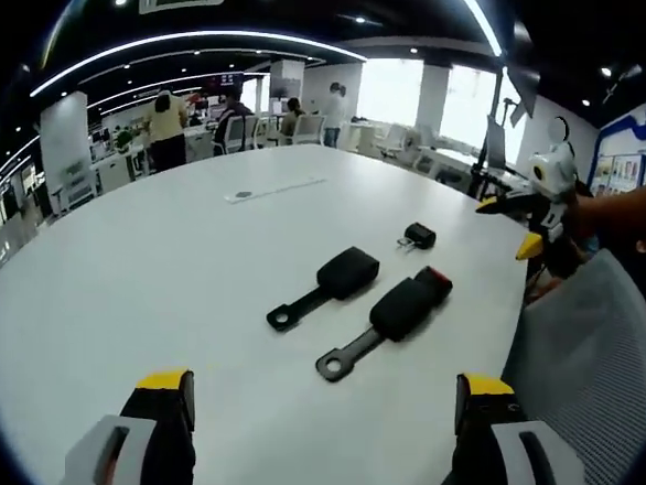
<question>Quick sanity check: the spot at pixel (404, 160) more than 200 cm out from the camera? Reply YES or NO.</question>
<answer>YES</answer>
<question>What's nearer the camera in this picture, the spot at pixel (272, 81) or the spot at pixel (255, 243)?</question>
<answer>The spot at pixel (255, 243)</answer>
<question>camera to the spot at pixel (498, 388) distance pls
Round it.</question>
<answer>6 cm</answer>
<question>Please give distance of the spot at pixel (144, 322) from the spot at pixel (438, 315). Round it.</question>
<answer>38 cm</answer>
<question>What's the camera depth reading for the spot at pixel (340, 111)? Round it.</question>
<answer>401 cm</answer>
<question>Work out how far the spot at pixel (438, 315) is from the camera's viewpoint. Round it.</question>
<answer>27 cm</answer>
